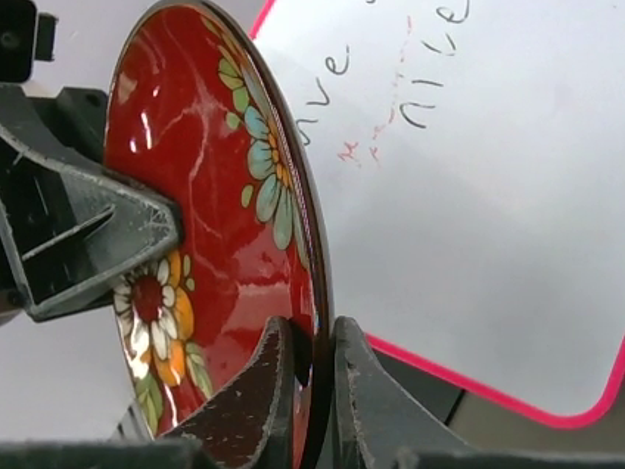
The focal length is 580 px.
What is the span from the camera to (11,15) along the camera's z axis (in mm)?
274

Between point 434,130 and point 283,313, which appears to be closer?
point 283,313

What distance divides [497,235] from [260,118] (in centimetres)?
20.1

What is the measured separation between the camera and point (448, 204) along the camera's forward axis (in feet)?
1.077

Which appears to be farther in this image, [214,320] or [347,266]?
[347,266]

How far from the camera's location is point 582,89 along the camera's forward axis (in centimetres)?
32.6

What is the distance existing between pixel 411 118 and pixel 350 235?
0.083 m

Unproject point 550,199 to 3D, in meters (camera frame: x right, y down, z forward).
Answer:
(0.130, -0.019, 0.310)

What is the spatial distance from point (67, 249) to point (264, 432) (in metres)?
0.184

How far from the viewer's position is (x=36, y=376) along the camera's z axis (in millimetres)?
800

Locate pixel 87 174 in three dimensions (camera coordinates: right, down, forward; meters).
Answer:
(-0.084, -0.022, 0.221)

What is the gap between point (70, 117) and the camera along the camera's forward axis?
26.7cm

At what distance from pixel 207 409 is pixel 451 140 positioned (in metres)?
0.284

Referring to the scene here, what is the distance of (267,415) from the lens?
0.084 m

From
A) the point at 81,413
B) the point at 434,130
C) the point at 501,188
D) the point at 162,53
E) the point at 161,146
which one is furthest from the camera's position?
the point at 81,413

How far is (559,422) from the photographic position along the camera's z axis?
0.273 m

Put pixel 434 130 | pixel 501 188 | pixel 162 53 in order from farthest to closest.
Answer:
1. pixel 434 130
2. pixel 501 188
3. pixel 162 53

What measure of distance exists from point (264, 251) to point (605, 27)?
0.929 feet

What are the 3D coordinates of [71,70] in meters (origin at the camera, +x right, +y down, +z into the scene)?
(-0.308, -0.210, 0.752)

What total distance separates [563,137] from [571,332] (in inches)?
4.34

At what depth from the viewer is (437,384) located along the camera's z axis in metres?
0.391

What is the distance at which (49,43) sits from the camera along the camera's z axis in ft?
0.958

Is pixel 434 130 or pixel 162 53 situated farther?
pixel 434 130
